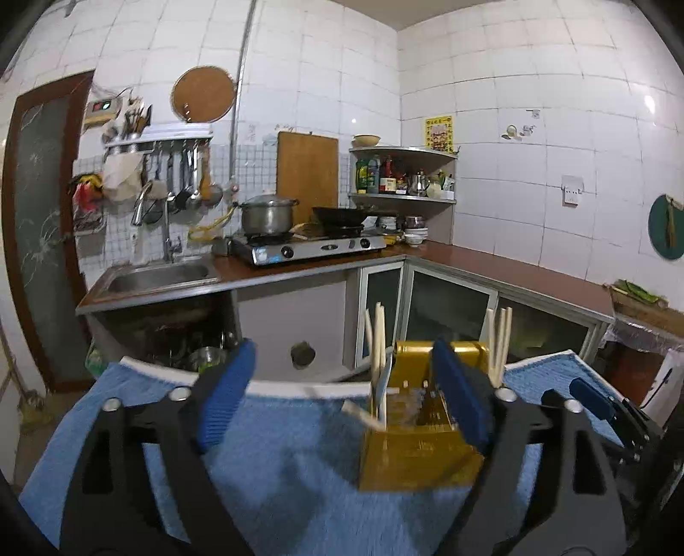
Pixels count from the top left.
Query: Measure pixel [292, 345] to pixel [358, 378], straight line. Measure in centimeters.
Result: 48.0cm.
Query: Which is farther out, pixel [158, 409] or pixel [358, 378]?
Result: Pixel [358, 378].
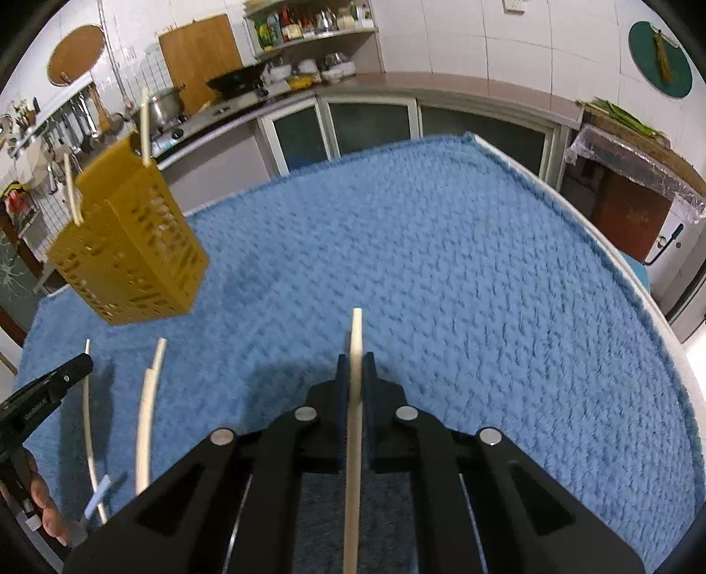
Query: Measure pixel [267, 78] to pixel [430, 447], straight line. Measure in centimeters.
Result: 163.1cm.
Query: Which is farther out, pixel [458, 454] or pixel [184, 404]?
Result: Pixel [184, 404].
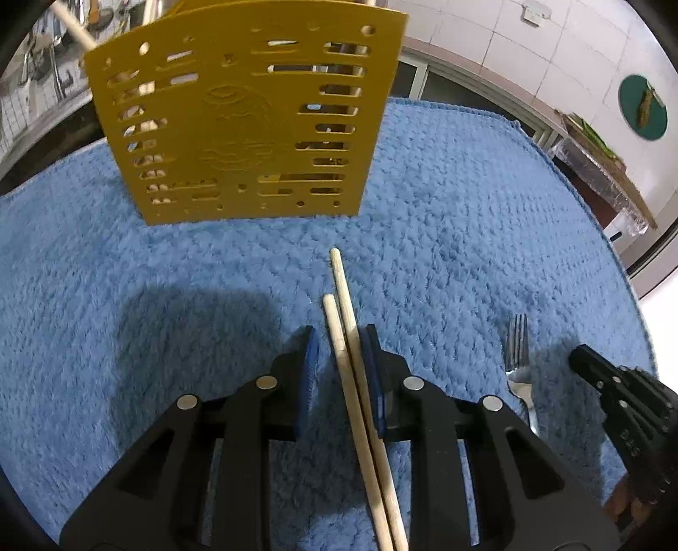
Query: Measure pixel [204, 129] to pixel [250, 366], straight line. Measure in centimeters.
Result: 11.7cm.
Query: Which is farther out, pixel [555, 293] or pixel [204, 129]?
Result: Pixel [555, 293].
